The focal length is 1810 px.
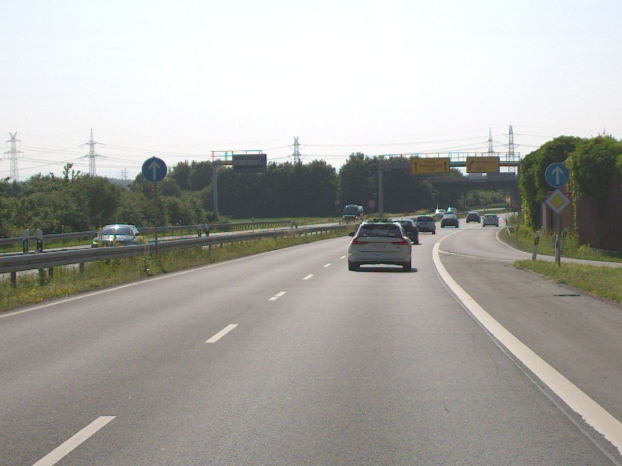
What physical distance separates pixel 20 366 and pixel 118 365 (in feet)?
3.19

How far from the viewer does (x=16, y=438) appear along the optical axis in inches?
486

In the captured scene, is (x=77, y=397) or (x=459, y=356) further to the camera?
(x=459, y=356)

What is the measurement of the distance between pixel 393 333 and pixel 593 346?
3039mm

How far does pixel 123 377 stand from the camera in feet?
55.0

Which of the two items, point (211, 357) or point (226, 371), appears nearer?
point (226, 371)

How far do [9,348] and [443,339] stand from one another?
5359 mm

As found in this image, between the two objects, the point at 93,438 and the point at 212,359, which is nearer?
the point at 93,438

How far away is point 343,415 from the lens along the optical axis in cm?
1387

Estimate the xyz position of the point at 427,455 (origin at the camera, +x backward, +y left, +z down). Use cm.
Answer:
(-1151, -74, 141)

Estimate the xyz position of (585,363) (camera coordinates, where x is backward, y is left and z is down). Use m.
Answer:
(-18.69, -2.84, 1.34)

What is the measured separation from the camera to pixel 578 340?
22267 millimetres

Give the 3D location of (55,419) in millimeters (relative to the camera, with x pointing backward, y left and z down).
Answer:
(-13503, 1893, 1372)

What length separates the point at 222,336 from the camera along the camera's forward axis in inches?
895

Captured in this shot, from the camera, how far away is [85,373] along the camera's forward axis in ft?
56.8

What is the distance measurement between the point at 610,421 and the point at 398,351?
683 cm

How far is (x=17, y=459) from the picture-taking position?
37.0ft

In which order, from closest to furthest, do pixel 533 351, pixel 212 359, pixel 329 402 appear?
pixel 329 402 → pixel 212 359 → pixel 533 351

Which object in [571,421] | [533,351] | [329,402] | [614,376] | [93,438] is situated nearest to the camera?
[93,438]

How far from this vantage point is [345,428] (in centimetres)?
1303

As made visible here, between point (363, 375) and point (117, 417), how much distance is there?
13.1 ft

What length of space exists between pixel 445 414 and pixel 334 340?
818cm

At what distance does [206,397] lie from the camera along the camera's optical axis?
1510 centimetres
